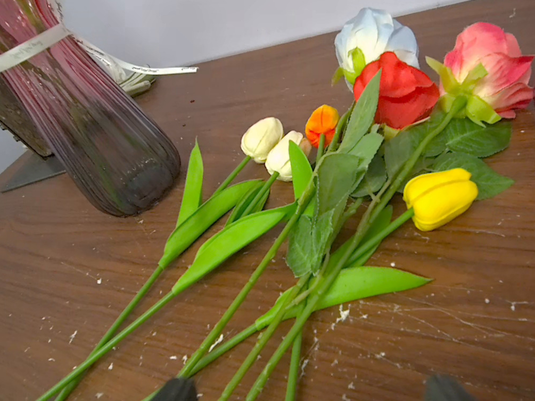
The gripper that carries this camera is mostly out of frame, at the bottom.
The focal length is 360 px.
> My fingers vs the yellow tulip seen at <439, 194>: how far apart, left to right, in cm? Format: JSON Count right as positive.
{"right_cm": 9.1}
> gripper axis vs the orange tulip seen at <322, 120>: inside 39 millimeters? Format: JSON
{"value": true}
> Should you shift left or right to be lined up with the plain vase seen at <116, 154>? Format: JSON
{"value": "left"}
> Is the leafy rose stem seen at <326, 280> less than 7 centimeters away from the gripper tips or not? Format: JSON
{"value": false}
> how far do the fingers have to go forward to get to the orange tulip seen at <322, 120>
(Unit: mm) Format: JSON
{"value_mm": 259}
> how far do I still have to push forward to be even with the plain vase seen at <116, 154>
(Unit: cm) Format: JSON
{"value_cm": 26.8}
